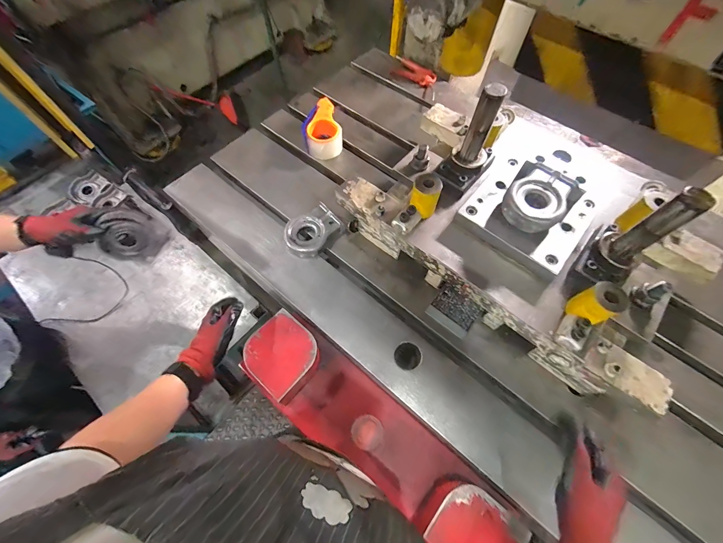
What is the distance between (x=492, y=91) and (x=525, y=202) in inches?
7.51

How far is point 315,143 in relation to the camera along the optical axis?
80.1cm

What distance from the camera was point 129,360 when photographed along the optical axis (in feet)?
3.667

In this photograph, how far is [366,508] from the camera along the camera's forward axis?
0.267 meters

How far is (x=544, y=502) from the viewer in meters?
0.451

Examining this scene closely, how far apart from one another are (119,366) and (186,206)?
75.8 cm

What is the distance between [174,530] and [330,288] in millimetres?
472

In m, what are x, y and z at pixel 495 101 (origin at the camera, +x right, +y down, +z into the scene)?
(0.219, -0.278, 0.501)

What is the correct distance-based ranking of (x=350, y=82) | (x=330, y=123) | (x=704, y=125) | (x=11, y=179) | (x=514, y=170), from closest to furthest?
(x=704, y=125)
(x=514, y=170)
(x=330, y=123)
(x=350, y=82)
(x=11, y=179)

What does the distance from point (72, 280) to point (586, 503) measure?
4.930 ft

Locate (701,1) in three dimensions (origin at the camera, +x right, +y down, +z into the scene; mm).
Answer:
(197, -156, 177)

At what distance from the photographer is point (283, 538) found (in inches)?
8.49

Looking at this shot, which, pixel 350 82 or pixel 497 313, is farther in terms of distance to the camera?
pixel 350 82

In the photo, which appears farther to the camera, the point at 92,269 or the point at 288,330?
the point at 92,269

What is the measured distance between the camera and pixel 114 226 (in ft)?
2.114

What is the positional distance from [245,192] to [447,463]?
0.760 metres

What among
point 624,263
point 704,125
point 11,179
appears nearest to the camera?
point 704,125

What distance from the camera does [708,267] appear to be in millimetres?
570

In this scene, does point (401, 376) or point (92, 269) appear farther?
point (92, 269)

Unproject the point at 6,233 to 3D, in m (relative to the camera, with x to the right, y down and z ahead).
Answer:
(-0.784, -0.085, 0.675)

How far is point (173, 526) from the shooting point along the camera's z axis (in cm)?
19.2

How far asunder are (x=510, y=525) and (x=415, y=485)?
0.514 feet

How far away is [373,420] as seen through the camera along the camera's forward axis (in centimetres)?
54.0
